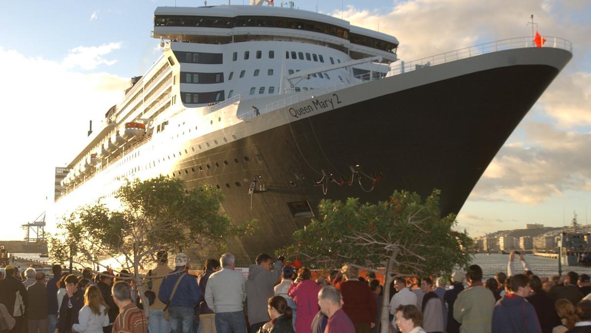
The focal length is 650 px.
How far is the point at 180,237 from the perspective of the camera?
20.8 m

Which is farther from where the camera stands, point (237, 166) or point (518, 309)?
point (237, 166)

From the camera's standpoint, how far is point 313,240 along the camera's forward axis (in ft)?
38.8

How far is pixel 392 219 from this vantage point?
11.4 meters

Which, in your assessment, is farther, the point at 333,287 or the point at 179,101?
the point at 179,101

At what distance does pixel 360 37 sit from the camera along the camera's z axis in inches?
1528

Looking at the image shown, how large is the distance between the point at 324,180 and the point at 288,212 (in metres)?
2.76

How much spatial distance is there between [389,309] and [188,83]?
2573 centimetres

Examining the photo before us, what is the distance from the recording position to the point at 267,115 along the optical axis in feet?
80.2

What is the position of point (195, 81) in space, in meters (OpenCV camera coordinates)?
(-5.38, -4.60, 34.91)

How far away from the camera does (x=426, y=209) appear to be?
1138 centimetres

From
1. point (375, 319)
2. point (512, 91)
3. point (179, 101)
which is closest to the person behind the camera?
point (375, 319)

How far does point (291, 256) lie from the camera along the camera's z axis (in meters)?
12.0

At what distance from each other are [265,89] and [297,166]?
30.8ft

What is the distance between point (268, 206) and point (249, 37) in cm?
1341

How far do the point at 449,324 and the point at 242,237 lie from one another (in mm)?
18195

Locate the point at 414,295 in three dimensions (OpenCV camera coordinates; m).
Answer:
(1.89, 2.05, 10.30)

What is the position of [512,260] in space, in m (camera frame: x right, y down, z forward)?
(3.95, 1.70, 11.75)

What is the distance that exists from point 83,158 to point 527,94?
63030 millimetres

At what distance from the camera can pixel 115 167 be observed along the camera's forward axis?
49.2m

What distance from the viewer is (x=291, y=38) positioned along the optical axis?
3522 centimetres

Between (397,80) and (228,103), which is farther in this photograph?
(228,103)

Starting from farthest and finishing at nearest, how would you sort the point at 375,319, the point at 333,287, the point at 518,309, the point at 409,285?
1. the point at 409,285
2. the point at 375,319
3. the point at 518,309
4. the point at 333,287
